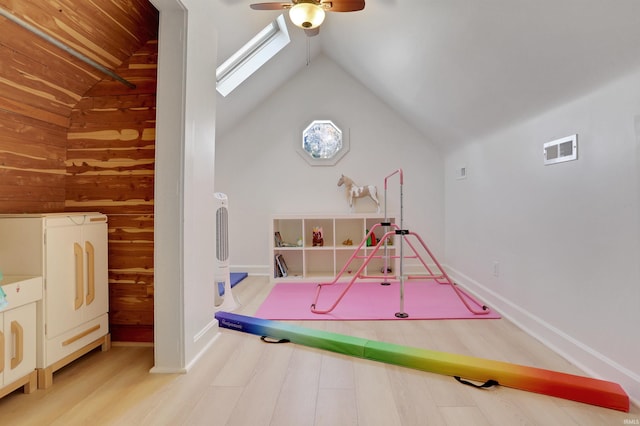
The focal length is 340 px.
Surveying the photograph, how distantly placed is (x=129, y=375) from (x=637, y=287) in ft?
8.48

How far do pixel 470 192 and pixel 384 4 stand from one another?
2072 millimetres

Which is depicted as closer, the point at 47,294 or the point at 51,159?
the point at 47,294

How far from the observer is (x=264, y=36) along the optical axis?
3570 millimetres

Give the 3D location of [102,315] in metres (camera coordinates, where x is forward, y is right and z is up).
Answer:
(2.20, -1.38, -0.65)

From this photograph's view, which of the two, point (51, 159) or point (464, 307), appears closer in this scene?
point (51, 159)

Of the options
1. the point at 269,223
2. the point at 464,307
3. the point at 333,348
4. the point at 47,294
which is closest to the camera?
the point at 47,294

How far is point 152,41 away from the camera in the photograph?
2.31m

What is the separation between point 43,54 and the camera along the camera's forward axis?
1.86 m

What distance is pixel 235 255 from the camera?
15.3 ft

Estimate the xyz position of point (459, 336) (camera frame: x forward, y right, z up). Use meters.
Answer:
(2.42, 0.98, -0.87)

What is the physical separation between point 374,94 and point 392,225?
1793mm

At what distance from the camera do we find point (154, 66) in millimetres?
2312

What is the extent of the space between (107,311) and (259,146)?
291 centimetres

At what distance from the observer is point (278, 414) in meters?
1.52

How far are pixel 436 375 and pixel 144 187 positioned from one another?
2.14m

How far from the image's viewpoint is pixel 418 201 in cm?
463

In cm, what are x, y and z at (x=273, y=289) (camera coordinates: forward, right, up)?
(387, -52, -86)

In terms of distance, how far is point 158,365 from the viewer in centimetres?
193

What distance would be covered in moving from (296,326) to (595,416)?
65.6 inches

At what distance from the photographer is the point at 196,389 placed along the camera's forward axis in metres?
1.74

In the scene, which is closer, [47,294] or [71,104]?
[47,294]

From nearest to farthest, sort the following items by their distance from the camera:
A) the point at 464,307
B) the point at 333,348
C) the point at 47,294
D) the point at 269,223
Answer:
1. the point at 47,294
2. the point at 333,348
3. the point at 464,307
4. the point at 269,223
